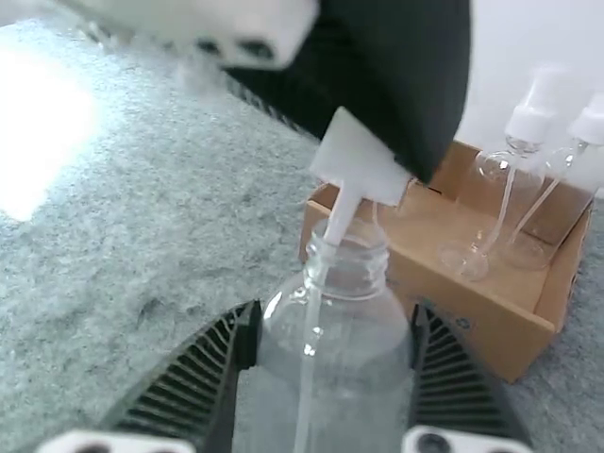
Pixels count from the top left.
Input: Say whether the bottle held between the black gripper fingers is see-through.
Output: Yes, the bottle is see-through.
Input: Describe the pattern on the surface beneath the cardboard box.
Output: Mottled grey-green, like stone
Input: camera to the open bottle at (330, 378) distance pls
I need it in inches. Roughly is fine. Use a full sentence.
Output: In this image, the depth of the open bottle at (330, 378) is roughly 4 inches.
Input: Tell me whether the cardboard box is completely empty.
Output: No, there are clear bottles in the box.
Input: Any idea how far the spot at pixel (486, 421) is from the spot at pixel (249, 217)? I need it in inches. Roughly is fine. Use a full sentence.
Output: The segment joining the spot at pixel (486, 421) and the spot at pixel (249, 217) has a length of 11 inches.
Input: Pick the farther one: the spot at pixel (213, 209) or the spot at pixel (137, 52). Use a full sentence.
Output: Comparing how far the spot at pixel (213, 209) and the spot at pixel (137, 52) are from the camera, the farther is the spot at pixel (137, 52).
